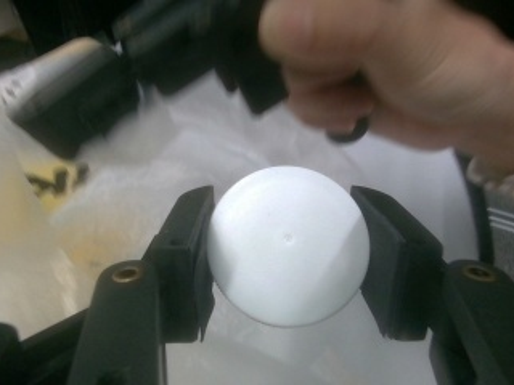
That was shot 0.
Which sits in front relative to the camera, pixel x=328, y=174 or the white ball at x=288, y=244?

white ball at x=288, y=244

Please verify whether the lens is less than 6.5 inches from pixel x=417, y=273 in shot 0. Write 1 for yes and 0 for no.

1

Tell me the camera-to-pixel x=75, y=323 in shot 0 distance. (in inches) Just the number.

2.5

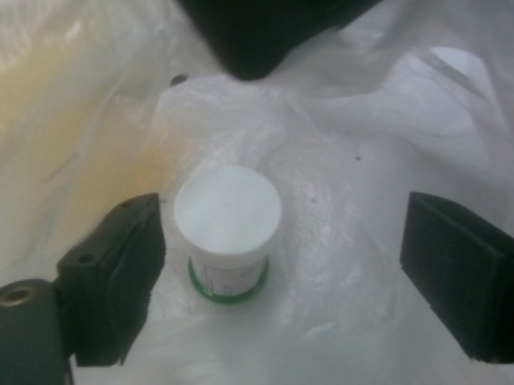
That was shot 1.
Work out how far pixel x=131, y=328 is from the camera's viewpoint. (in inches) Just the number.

2.8

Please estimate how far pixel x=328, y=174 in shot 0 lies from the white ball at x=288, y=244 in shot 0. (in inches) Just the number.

11.1

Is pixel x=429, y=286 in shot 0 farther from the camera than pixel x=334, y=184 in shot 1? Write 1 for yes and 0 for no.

0

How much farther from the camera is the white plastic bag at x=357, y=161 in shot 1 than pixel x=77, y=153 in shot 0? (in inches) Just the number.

3.9

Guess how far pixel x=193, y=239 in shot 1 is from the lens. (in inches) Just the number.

4.6

